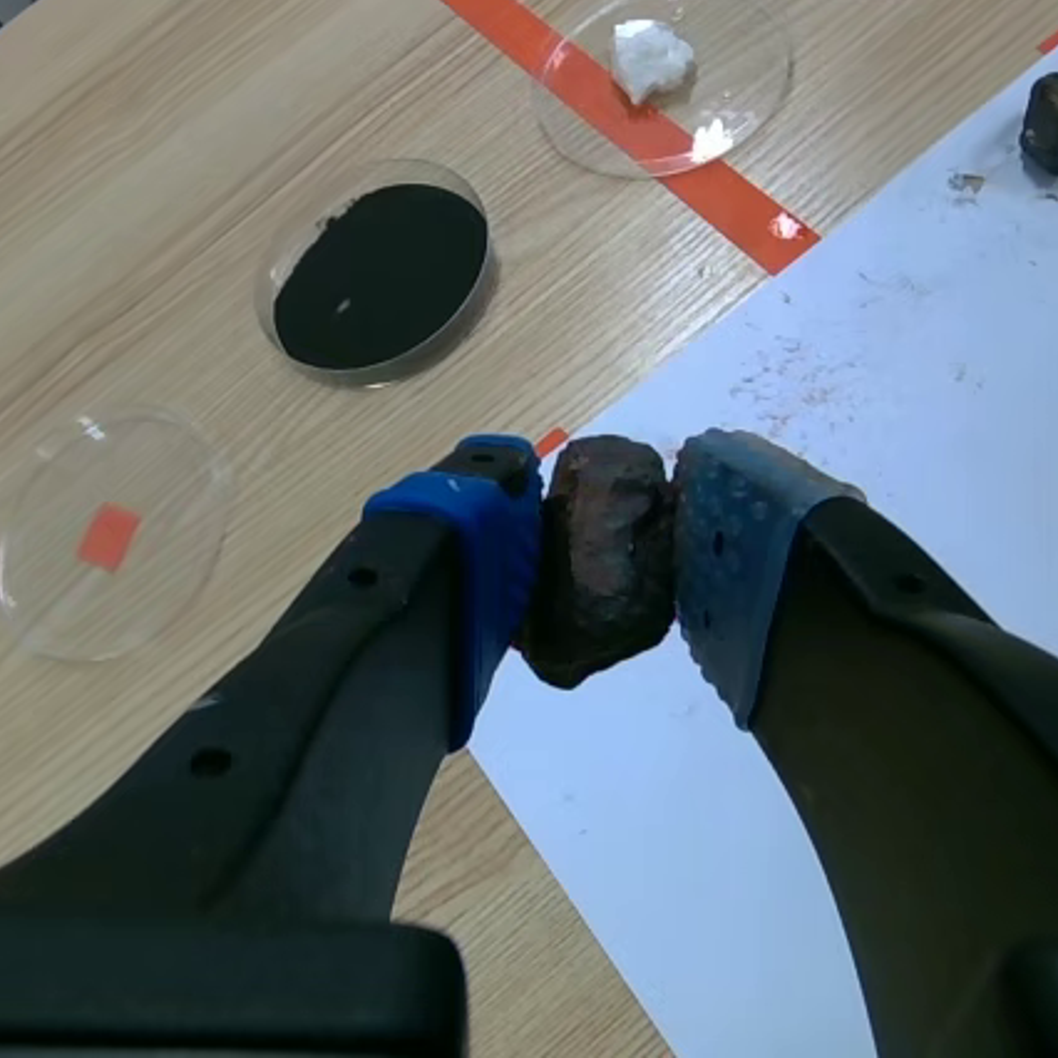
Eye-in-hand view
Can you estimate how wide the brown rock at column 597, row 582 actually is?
~0.020 meters
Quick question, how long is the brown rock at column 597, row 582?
~0.037 meters
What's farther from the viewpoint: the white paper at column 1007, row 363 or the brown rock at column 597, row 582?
The white paper
